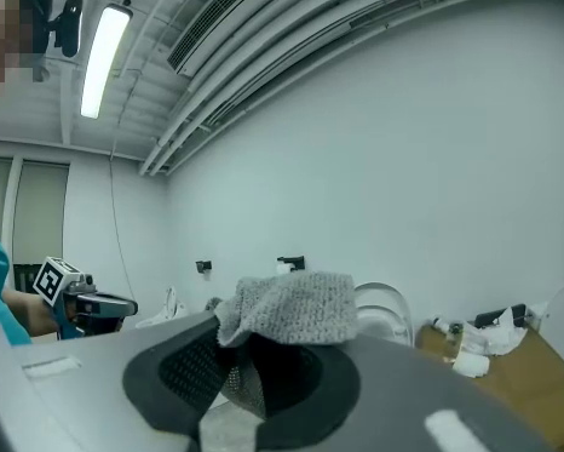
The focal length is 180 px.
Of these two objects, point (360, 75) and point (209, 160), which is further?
point (209, 160)

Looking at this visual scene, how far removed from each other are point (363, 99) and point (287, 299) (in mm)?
1409

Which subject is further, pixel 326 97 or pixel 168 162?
pixel 168 162

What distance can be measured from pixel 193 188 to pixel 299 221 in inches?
63.18

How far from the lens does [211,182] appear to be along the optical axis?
1954 millimetres

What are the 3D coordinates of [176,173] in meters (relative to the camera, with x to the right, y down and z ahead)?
(-1.645, -0.823, 2.500)

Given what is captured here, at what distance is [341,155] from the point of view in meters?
1.15

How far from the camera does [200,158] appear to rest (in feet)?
6.89

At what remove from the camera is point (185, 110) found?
4.625 ft

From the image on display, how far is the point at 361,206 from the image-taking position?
1094mm

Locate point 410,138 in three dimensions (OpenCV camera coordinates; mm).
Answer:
(759, -485, 914)

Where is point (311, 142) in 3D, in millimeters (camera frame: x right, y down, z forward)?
(228, -604, 1272)

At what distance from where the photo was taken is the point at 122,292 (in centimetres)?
189.8

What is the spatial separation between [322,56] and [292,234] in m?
1.41

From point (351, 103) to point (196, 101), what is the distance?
128.8 centimetres

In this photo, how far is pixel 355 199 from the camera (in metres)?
1.11

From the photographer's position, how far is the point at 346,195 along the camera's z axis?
45.02 inches

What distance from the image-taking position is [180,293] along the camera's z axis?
2375 millimetres

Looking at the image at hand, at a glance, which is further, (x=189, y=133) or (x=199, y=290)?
(x=199, y=290)

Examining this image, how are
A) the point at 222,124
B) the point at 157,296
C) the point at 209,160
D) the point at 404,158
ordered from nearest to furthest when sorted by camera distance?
the point at 404,158
the point at 222,124
the point at 209,160
the point at 157,296

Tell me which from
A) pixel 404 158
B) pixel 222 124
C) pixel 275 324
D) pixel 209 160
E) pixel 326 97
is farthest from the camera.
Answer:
pixel 209 160

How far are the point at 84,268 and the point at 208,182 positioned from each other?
6.778ft

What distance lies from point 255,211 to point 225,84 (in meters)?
1.17
